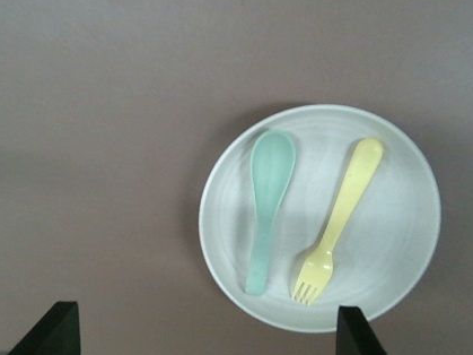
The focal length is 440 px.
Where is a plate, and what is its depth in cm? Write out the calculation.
Location: (386, 244)
Edge pixels: (199, 218), (439, 218)
Size in pixels = 439 - 199 = 240 px
Real size: about 20.1 cm
Depth = focal length * real size / size in pixels = 440 * 20.1 / 240 = 36.9 cm
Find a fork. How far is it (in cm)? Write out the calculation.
Location: (316, 271)
Edge pixels: (302, 304), (375, 139)
Size in pixels = sqrt((375 - 302)^2 + (304 - 139)^2) = 180 px
Real size: about 15.9 cm
Depth = focal length * real size / size in pixels = 440 * 15.9 / 180 = 38.9 cm
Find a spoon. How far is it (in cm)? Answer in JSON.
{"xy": [273, 150], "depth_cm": 35.7}
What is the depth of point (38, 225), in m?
0.382
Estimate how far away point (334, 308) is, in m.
0.394
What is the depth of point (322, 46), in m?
0.353
